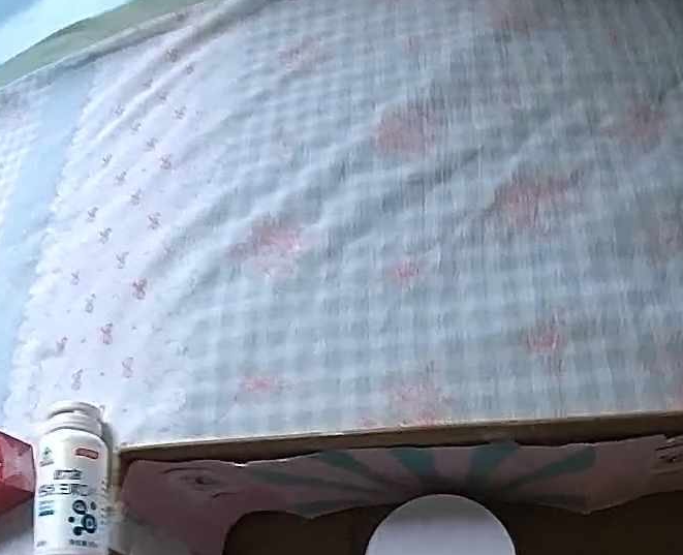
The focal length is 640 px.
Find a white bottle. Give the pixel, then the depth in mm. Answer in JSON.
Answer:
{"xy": [73, 489], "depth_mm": 352}

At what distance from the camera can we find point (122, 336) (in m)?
0.442

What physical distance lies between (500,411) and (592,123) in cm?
22.2

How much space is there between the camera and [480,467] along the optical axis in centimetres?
25.5

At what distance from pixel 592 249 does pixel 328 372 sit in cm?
17.6

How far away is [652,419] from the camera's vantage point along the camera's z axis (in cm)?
21.4

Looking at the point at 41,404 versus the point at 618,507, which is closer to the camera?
the point at 618,507

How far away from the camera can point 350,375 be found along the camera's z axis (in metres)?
0.370

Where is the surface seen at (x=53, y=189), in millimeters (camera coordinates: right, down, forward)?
(-273, -97, 561)

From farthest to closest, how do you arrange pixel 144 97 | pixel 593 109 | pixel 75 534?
1. pixel 144 97
2. pixel 593 109
3. pixel 75 534

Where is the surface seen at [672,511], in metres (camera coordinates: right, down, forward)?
(0.166, 0.110, 0.270)

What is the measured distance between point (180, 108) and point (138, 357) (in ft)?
0.803

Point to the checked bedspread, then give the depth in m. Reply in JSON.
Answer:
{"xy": [402, 197], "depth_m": 0.424}

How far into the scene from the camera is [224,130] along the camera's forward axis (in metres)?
0.517

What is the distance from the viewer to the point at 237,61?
0.565m

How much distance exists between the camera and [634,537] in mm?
270

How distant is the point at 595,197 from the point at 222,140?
29.4 centimetres

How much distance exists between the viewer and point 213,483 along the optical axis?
0.298m

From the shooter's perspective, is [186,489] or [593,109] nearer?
[186,489]
